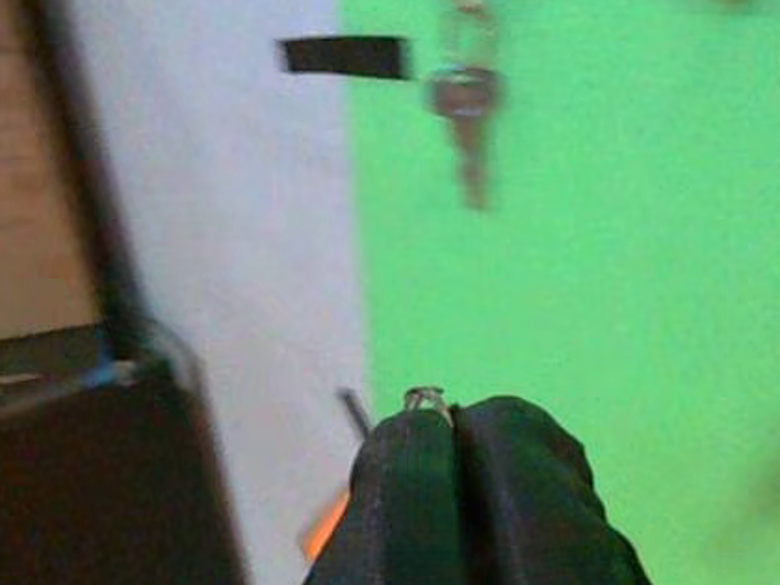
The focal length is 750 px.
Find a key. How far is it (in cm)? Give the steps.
Location: (463, 93)
Edges: (465, 67), (465, 192)
Size in the image = 192 − 67 = 125 px
Physical size ≈ 4.6 cm
Depth = focal length × physical size ÷ size in the image = 750 × 4.6 ÷ 125 = 27.6 cm
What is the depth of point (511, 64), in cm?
24.8
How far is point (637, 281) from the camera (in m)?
0.237
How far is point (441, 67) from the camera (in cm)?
27.7
